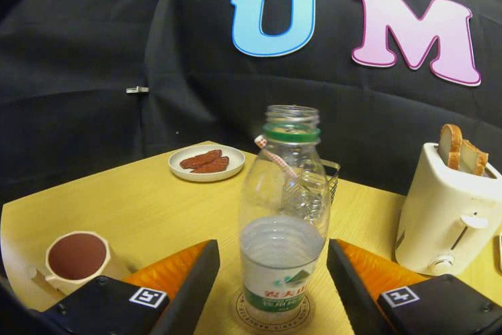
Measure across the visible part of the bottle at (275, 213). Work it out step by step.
Actual size ≈ 5.1 cm
Edges: (239, 211), (328, 218)
Size in the image = √((328 - 239)² + (218 - 211)²) = 89 px
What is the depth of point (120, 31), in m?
0.623
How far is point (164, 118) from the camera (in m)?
0.878
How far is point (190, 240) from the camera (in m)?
0.287
